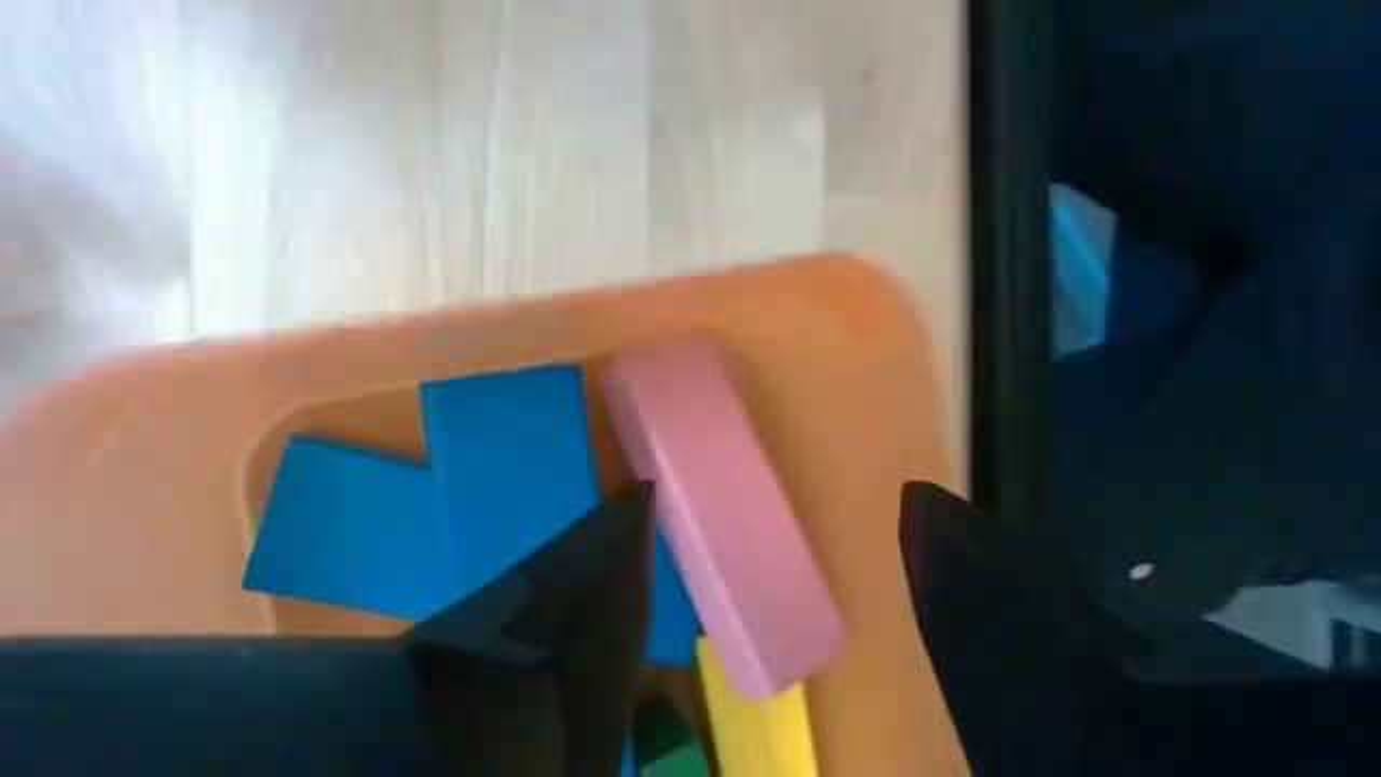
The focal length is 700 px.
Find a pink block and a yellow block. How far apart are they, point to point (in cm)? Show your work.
Pink block: at (726, 519), depth ~ 13.2 cm
Yellow block: at (756, 724), depth ~ 14.3 cm
Offset in the image plane ~ 4.5 cm
Depth offset = 14.3 - 13.2 = 1.1 cm
Total distance = sqrt(offset in the image plane**2 + depth offset**2) = sqrt(4.5**2 + 1.1**2) = 4.6 cm
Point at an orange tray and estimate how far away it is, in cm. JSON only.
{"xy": [864, 344], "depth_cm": 17.5}
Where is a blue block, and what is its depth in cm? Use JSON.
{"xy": [465, 508], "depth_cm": 11.9}
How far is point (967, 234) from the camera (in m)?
0.187
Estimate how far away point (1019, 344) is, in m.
0.189
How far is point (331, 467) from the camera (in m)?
0.129
